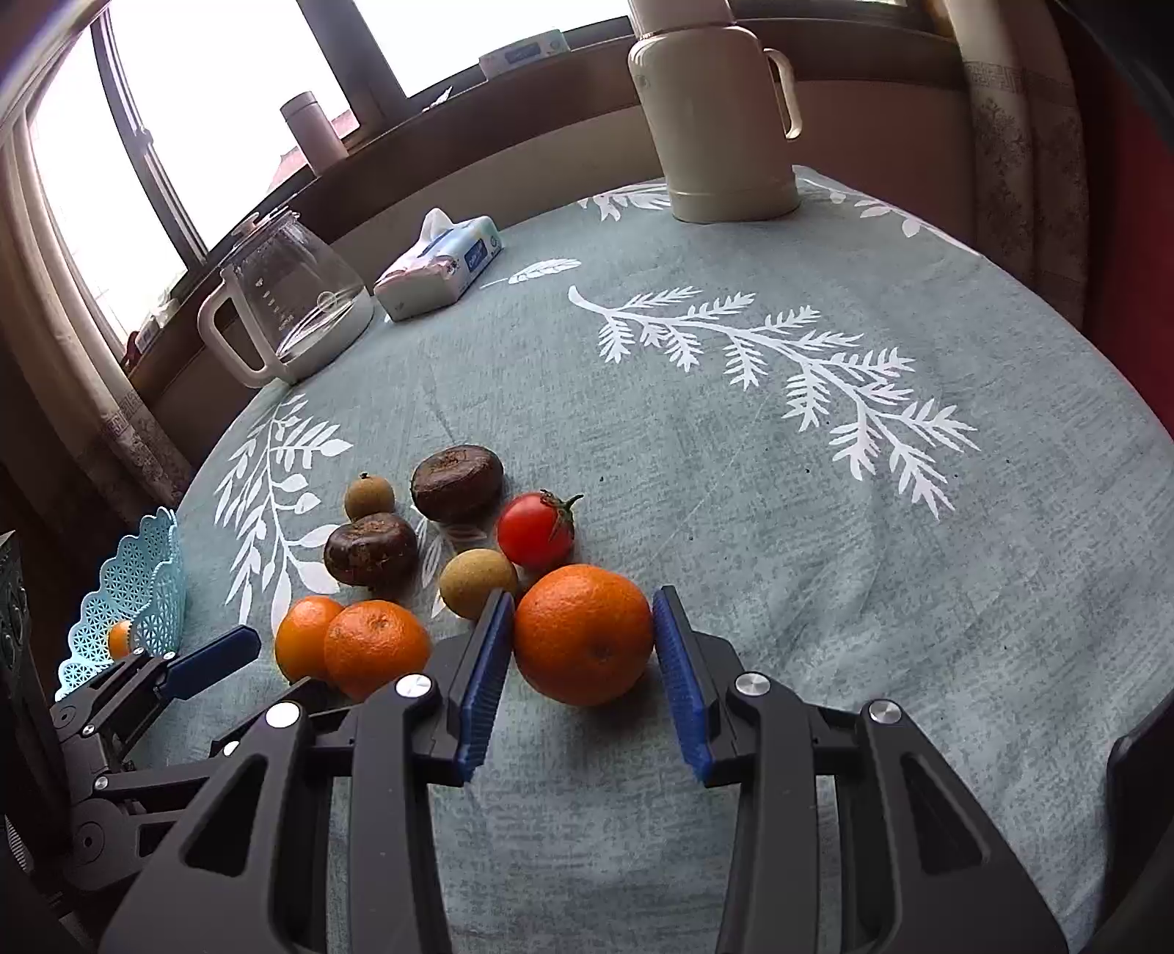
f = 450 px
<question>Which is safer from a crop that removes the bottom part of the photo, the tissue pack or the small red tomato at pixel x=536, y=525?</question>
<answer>the tissue pack</answer>
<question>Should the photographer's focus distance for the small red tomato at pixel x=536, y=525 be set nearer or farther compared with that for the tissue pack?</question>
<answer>nearer</answer>
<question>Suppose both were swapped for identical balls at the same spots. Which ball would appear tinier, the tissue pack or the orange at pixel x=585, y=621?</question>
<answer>the tissue pack</answer>
